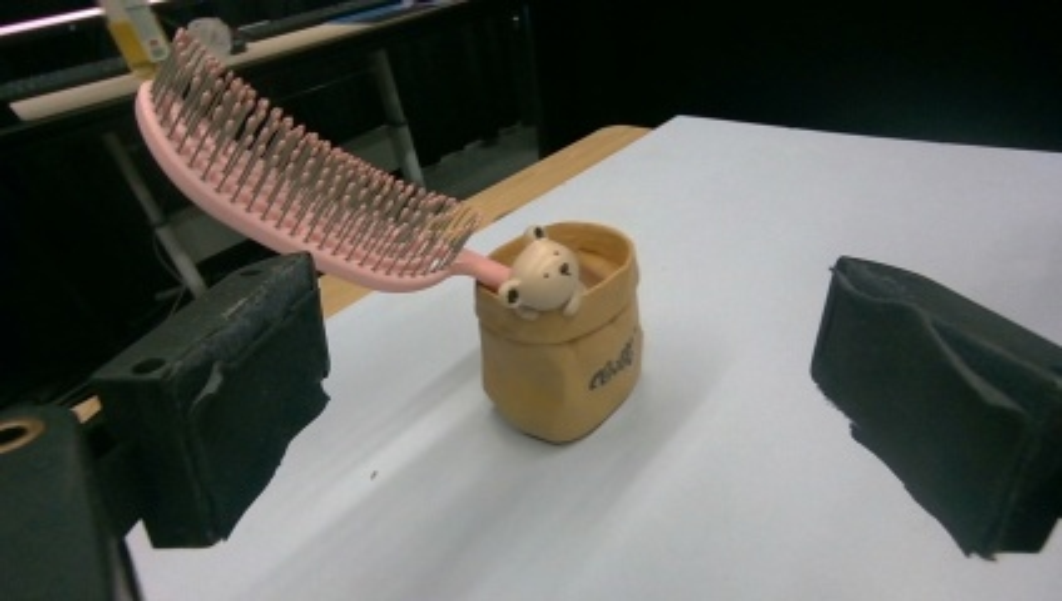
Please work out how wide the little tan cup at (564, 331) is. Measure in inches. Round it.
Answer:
From the image, the width of the little tan cup at (564, 331) is estimated at 3 in.
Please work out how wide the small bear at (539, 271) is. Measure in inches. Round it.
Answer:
From the image, the width of the small bear at (539, 271) is estimated at 1 in.
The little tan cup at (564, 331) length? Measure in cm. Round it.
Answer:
In the real world, the longest dimension of the little tan cup at (564, 331) is about 11 cm.
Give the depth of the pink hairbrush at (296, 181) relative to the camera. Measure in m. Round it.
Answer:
The range from the camera to the pink hairbrush at (296, 181) is 0.18 m.
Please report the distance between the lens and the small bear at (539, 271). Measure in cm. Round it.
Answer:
The z-distance from the camera to the small bear at (539, 271) is 20 cm.
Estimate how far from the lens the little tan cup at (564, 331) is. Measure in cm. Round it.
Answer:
The distance from the camera to the little tan cup at (564, 331) is 23 cm.
